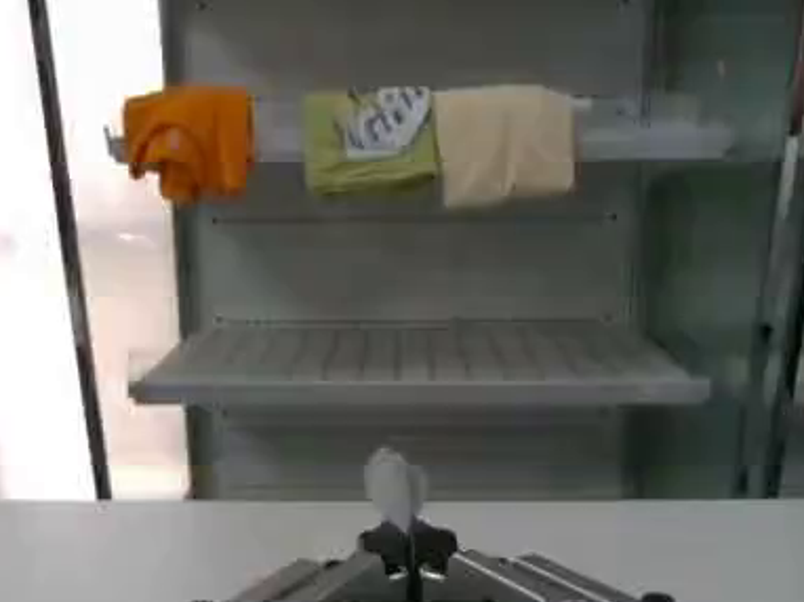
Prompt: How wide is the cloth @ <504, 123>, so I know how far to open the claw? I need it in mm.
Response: about 186 mm

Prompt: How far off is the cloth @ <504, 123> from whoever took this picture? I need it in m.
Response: about 0.971 m

